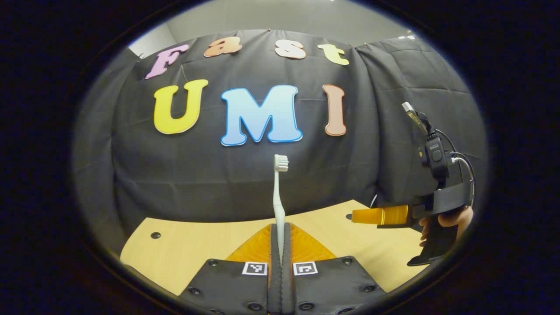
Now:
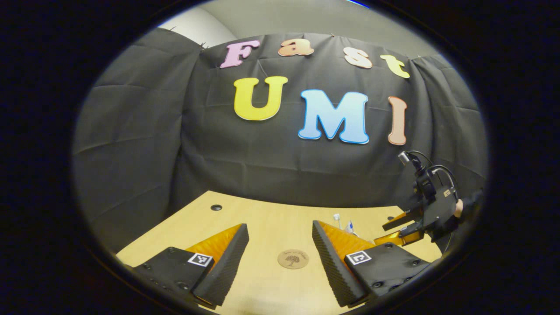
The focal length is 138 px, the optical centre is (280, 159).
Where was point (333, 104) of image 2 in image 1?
[257, 102]
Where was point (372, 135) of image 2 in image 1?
[306, 130]
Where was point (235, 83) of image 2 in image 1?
[155, 94]
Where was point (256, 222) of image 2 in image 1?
[196, 246]
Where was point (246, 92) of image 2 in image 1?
[165, 102]
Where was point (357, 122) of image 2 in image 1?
[286, 118]
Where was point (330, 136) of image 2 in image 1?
[256, 139]
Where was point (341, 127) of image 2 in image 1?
[268, 126]
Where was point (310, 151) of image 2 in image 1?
[237, 159]
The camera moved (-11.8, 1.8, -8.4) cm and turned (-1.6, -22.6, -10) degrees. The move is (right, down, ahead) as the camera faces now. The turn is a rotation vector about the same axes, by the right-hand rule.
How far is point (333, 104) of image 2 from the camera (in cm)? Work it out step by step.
Same point in image 1: (257, 102)
Lens distortion: too large to triangulate
Depth by eye ≈ 74.1 cm
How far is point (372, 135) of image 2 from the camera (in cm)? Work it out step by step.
Same point in image 1: (306, 130)
Lens distortion: too large to triangulate
Depth by eye ≈ 69.1 cm
